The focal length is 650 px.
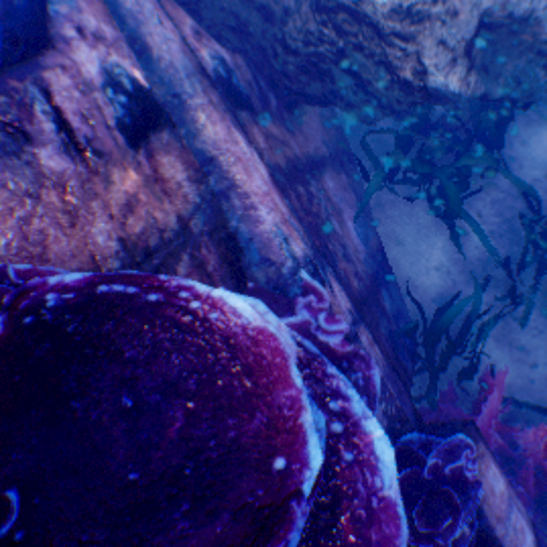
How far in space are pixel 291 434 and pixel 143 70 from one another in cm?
226

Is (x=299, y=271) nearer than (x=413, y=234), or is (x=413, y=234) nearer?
(x=299, y=271)

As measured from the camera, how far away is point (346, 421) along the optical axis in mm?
2589

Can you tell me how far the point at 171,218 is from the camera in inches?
126

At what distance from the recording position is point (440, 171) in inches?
210

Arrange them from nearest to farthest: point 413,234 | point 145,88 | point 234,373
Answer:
point 234,373 < point 145,88 < point 413,234

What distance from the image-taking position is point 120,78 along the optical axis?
10.6 ft

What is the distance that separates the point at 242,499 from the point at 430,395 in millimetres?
3503

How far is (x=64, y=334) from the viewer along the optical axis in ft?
6.23

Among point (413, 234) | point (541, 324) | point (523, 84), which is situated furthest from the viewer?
point (413, 234)

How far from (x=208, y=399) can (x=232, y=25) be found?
351 cm

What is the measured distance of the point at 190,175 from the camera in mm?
3362

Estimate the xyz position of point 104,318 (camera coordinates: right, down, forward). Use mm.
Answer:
(-444, 115, 1919)

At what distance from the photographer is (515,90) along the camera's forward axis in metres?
3.94

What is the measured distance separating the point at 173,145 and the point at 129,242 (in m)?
0.65

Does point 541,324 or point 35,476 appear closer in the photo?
point 35,476

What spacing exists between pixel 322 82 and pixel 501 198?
2.49 metres

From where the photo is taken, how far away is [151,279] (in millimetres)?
2045

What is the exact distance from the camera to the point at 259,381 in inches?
74.0

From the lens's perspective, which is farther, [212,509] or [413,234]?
[413,234]

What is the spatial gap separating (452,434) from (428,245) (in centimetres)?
233

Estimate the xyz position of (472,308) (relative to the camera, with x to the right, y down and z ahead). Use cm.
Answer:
(169, 29, 529)

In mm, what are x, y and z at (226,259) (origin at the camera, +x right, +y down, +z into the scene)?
(-208, -82, 3389)
